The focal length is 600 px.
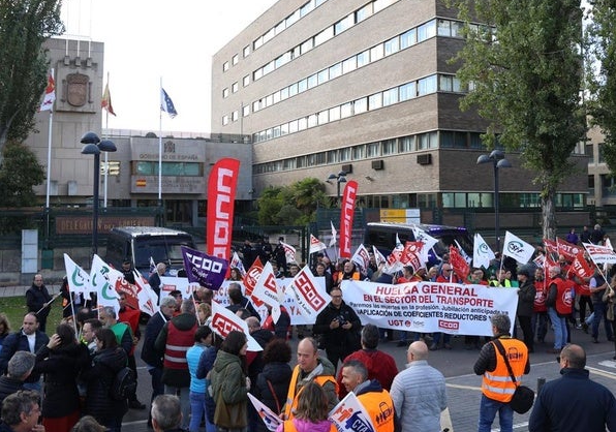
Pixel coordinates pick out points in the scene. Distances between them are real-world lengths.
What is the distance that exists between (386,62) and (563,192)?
573 inches

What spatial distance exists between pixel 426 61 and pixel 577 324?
23.0 meters

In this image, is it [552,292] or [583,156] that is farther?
[583,156]

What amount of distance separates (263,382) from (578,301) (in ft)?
46.5

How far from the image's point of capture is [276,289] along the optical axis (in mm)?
9585

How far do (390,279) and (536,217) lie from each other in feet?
85.0

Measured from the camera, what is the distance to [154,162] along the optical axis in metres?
51.8

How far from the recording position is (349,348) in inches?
345

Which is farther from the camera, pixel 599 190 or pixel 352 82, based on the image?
pixel 599 190

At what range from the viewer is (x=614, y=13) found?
23.6 meters

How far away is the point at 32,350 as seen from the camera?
699 cm

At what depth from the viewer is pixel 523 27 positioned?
2496 cm

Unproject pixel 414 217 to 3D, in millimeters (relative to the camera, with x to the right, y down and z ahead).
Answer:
(5676, 68, 31912)

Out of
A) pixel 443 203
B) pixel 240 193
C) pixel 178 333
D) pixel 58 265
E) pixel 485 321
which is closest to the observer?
pixel 178 333

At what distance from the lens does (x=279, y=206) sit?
4530cm

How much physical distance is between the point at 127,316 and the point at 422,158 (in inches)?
1120

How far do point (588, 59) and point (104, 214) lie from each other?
68.9ft

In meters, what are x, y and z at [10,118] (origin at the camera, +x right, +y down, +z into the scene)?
(-16.27, -5.35, 32.08)

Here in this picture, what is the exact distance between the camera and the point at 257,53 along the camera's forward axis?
6014cm

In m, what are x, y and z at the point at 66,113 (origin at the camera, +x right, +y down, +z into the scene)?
(-17.29, -7.37, 42.08)

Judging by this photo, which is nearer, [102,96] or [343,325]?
[343,325]

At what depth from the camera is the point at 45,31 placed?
31990 mm

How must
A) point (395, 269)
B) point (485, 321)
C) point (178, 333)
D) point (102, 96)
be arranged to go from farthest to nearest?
point (102, 96)
point (395, 269)
point (485, 321)
point (178, 333)
